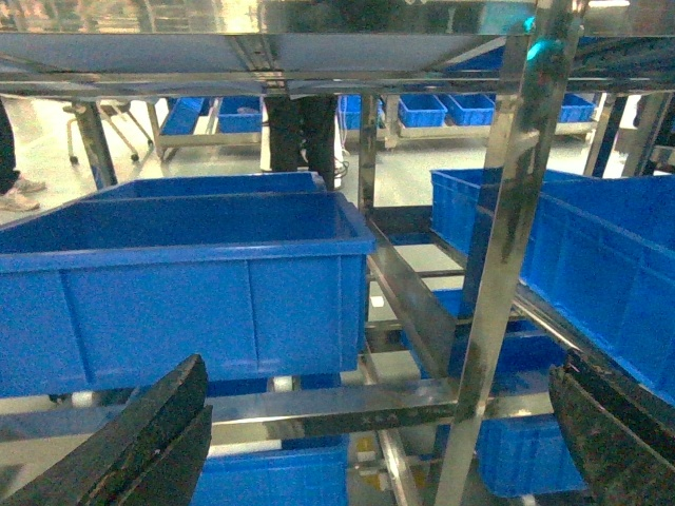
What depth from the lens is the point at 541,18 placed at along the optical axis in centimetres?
30.0

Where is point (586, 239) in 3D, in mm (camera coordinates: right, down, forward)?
(322, -32, 572)

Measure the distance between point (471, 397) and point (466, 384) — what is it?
1.01 inches

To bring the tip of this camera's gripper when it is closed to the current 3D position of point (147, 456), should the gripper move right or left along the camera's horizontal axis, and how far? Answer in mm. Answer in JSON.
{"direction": "left", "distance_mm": 45}

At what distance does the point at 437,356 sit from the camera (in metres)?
0.571

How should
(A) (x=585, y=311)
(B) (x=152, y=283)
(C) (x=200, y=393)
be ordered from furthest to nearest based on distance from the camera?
(A) (x=585, y=311), (B) (x=152, y=283), (C) (x=200, y=393)

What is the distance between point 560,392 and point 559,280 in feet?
1.996

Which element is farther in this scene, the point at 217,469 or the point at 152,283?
the point at 217,469

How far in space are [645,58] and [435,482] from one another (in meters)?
0.606

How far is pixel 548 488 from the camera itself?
2.682ft

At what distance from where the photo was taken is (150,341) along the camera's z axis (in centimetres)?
48.0

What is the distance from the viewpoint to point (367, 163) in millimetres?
1073

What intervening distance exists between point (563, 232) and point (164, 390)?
64.6 cm

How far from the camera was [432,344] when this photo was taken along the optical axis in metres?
0.592

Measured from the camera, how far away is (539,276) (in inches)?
27.29

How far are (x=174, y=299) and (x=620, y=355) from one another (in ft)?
1.761

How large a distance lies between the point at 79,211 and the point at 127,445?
0.795m

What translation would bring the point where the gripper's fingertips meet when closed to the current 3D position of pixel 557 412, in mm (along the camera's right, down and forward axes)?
(42, 13, 2)

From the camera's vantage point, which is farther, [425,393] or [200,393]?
[425,393]

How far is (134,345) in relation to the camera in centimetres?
48.1

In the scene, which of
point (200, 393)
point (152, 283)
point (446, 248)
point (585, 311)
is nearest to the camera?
point (200, 393)

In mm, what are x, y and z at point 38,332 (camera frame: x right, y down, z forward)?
(-335, 76, 461)

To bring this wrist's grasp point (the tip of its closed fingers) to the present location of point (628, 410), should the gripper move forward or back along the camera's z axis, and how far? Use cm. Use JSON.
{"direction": "back", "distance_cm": 2.2}

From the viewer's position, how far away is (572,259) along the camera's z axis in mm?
609

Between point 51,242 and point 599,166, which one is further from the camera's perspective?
point 599,166

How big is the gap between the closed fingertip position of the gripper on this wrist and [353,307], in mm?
390

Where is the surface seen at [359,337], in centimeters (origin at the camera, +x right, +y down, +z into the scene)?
(1.4, 9.0, 51.3)
